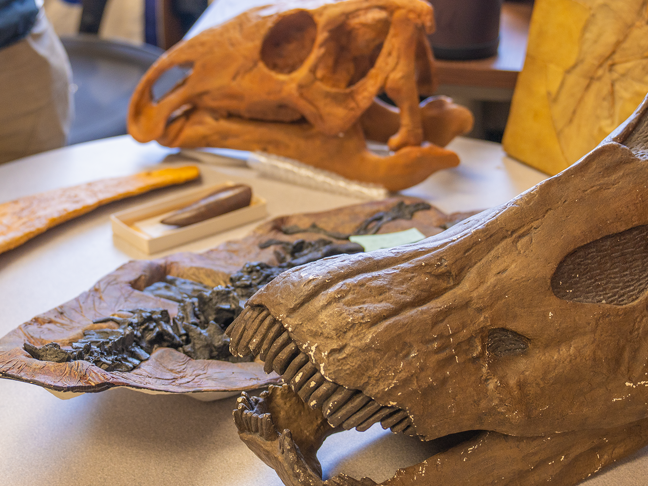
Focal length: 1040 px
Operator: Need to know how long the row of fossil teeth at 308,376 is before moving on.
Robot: 0.6 feet.
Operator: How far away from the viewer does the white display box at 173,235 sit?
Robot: 4.7 feet.
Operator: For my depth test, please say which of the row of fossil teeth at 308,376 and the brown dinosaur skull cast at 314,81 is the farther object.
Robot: The brown dinosaur skull cast.
